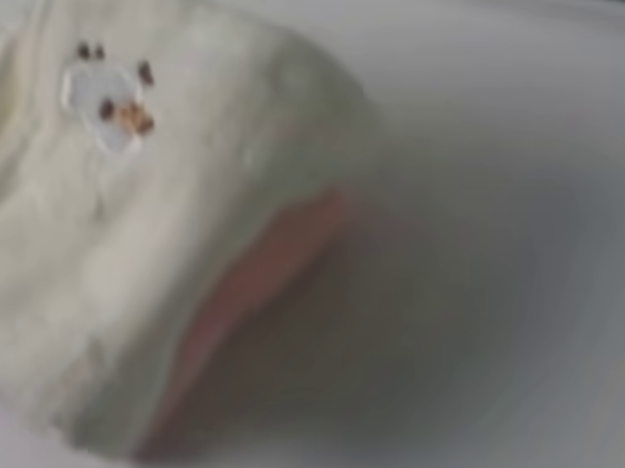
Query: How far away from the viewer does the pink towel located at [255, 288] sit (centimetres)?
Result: 35.1
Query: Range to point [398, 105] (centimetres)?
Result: 38.9
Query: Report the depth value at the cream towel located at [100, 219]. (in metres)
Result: 0.304
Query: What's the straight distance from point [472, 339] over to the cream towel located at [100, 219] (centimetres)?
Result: 13.4
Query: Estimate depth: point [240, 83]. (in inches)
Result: 11.6
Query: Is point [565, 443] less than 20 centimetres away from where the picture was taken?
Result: no
